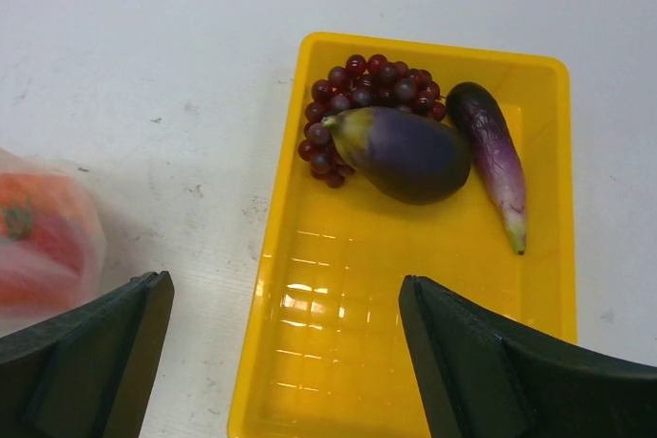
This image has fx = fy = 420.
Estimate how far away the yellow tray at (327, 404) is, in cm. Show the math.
Real size ≈ 24.4 cm
Edges: (264, 242), (574, 277)
Size in pixels = √((574 − 264)² + (277 − 242)²) = 312 px
Distance = focal length × real size / size in pixels = 420 × 24.4 / 312 = 32.8 cm
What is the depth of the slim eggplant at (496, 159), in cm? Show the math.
Real size ≈ 14.6 cm
Edges: (460, 83), (526, 220)
Size in pixels = √((526 − 460)² + (220 − 83)²) = 152 px
Distance = focal length × real size / size in pixels = 420 × 14.6 / 152 = 40.3 cm
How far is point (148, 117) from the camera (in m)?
0.45
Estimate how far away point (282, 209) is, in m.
0.34
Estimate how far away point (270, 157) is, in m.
0.43
